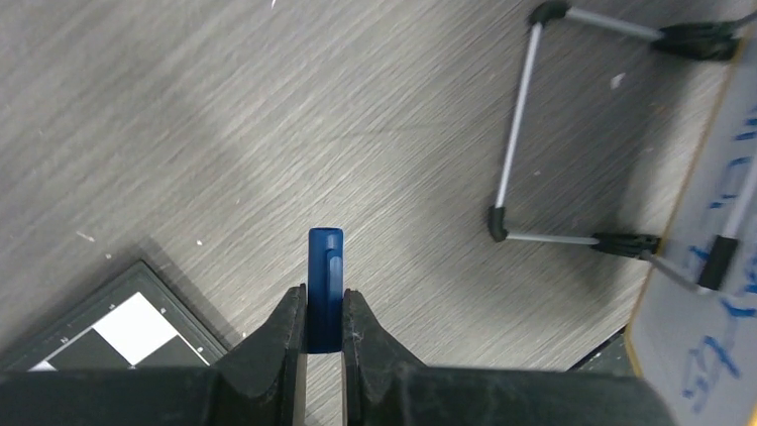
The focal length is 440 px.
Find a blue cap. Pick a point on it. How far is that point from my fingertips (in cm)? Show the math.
Where the fingertips would meet: pixel (321, 297), depth ≈ 14.9 cm
Blue cap: pixel (324, 236), depth ≈ 13.5 cm
Forward = object depth - fingertip depth = 13.5 - 14.9 = -1.4 cm
Right of the fingertips ≈ 0.1 cm
Down from the fingertips ≈ -2.0 cm
Total distance = √(forward² + right² + down²) = √((-1.4)² + 0.1² + (-2.0)²) = 2.4 cm
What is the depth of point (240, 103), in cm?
26.0
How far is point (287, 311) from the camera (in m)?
0.118
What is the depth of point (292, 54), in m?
0.257
